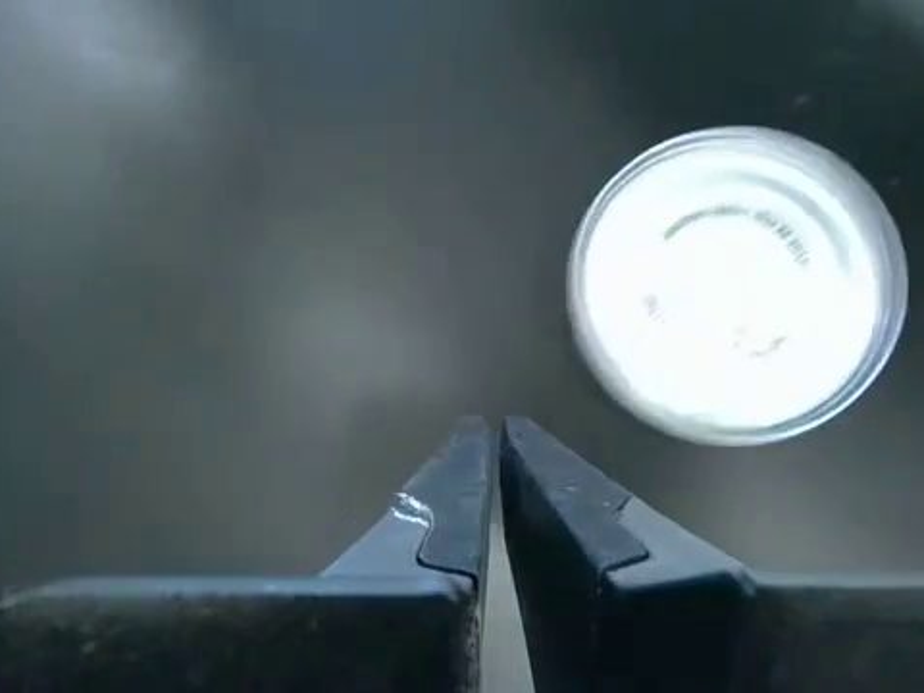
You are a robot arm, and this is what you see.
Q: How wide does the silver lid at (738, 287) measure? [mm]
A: 105
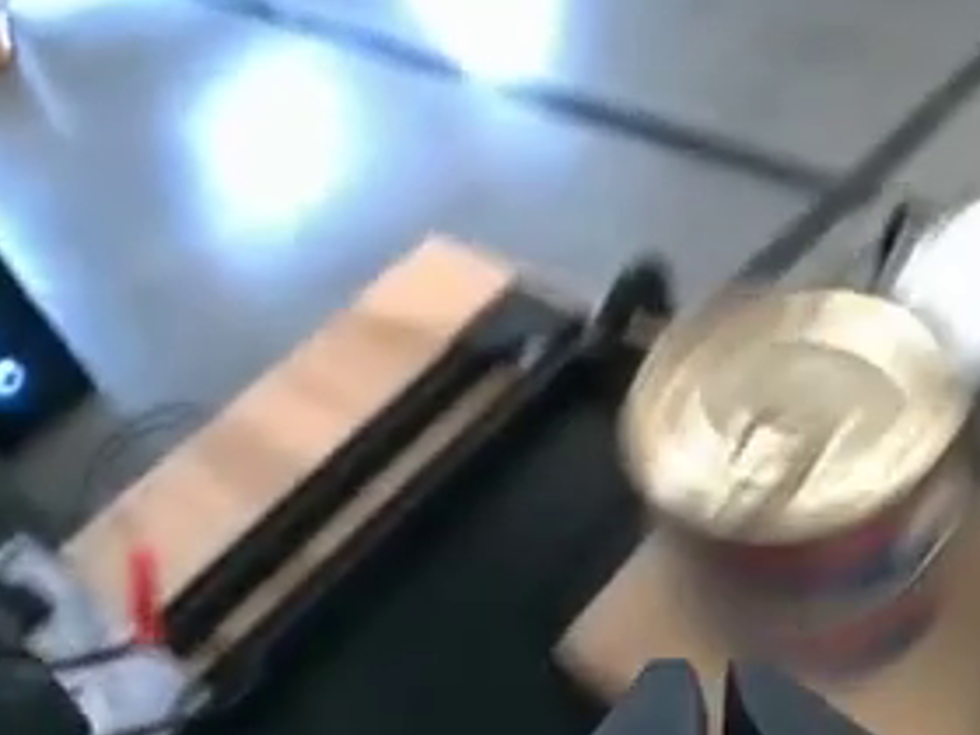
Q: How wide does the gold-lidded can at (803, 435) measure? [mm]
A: 89
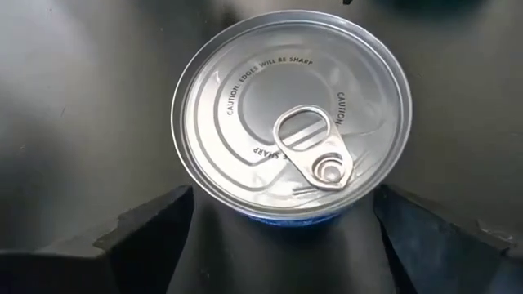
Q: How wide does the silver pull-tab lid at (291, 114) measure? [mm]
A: 21
